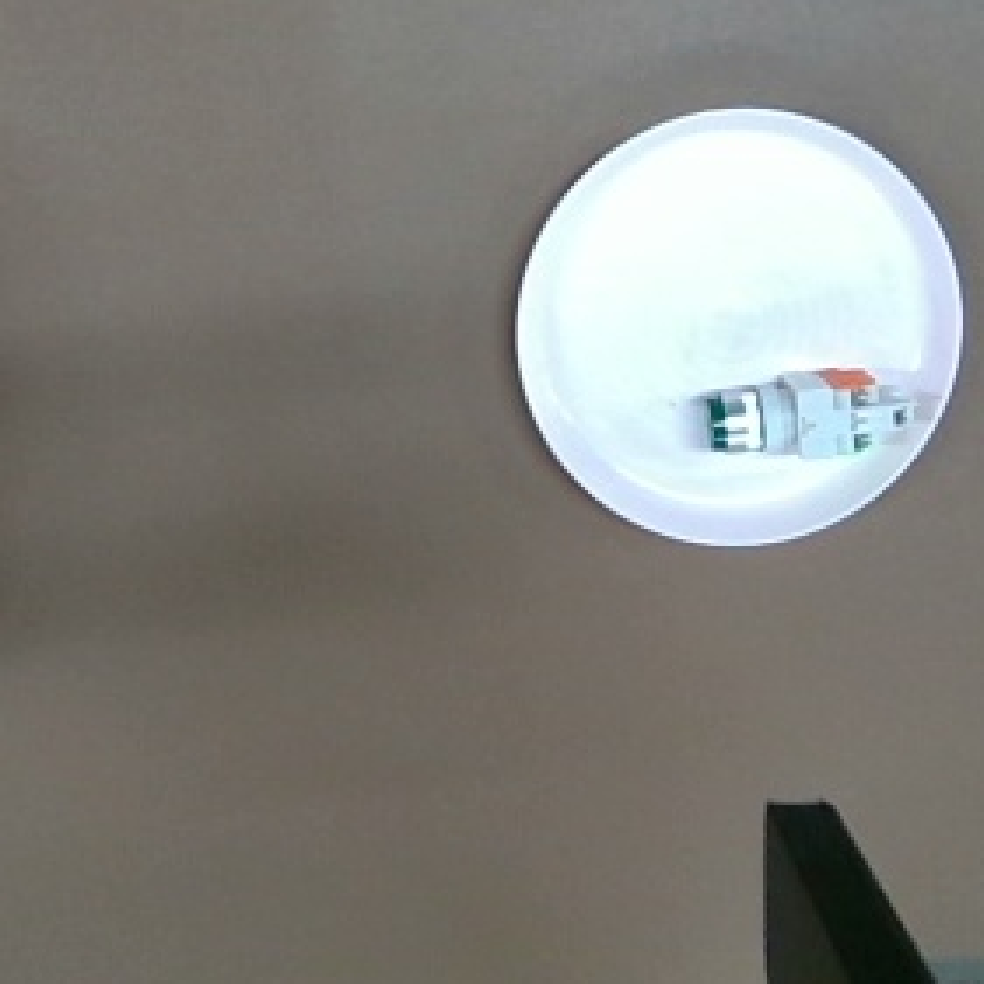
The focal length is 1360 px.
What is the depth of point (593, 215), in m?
0.571
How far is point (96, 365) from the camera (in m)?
0.594
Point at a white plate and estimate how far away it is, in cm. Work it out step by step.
Pixel: (740, 246)
Endpoints: (520, 327), (961, 327)
Size in the image = 961 − 520 = 441 px
Actual size ≈ 18.5 cm
Depth = focal length × actual size / size in the image = 1360 × 18.5 / 441 = 57.1 cm
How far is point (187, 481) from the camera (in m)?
0.601
